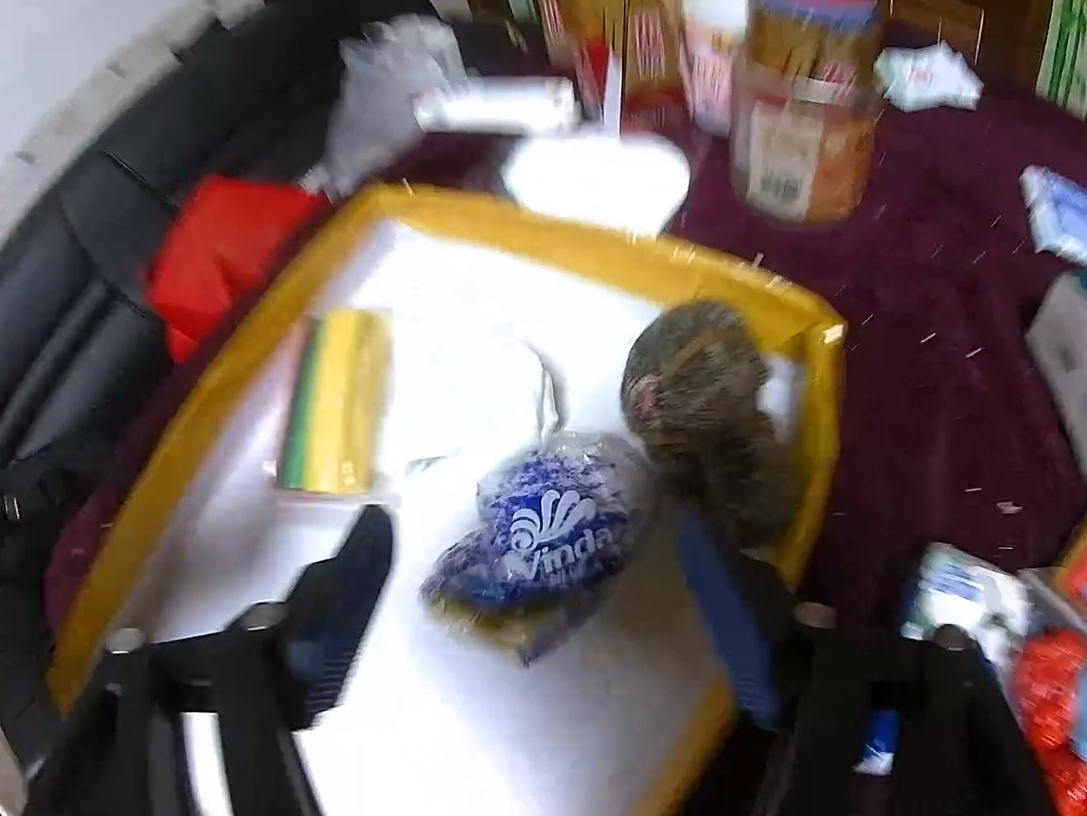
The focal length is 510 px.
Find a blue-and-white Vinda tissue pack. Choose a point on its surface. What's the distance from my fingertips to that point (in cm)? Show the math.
Where the fingertips would meet: at (543, 518), depth ~ 12.9 cm
Blue-and-white Vinda tissue pack: at (566, 509), depth ~ 15.2 cm
Forward = object depth - fingertip depth = 15.2 - 12.9 = 2.3 cm
Right of the fingertips ~ 0.7 cm
Down from the fingertips ~ 0.4 cm
Distance = sqrt(forward**2 + right**2 + down**2) = sqrt(2.3**2 + 0.7**2 + 0.4**2) = 2.4 cm
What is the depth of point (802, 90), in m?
0.177
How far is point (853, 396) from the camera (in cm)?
18.1
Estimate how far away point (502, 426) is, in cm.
19.2
